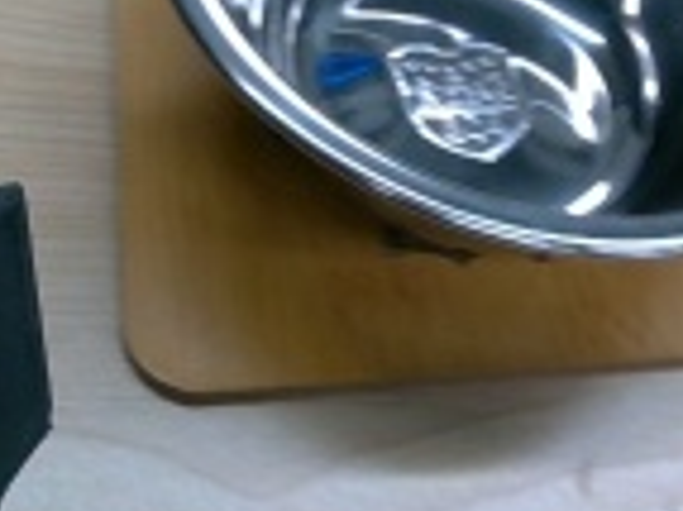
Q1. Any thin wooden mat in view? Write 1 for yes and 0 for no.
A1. 1

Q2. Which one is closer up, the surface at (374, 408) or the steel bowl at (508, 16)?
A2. The nearer one is the surface at (374, 408).

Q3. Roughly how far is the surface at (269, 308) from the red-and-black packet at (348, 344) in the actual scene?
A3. I can't spot any red-and-black packet.

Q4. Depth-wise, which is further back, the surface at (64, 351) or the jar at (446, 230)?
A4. I'd need a view that shows the jar, and this one doesn't.

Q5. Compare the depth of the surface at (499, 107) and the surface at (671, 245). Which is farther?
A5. That's the surface at (499, 107).

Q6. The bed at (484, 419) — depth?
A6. The camera can't see the bed from here.

